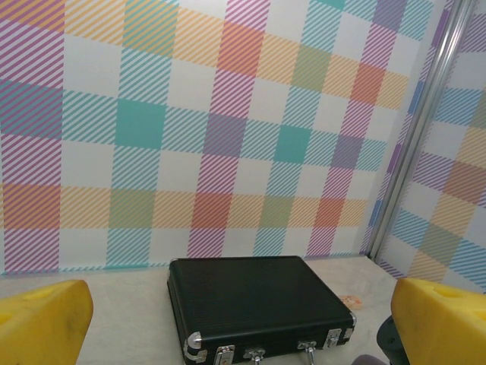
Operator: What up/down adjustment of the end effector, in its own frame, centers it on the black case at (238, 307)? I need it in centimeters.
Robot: down by 31.7
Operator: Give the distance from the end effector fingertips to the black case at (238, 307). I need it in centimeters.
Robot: 41.9
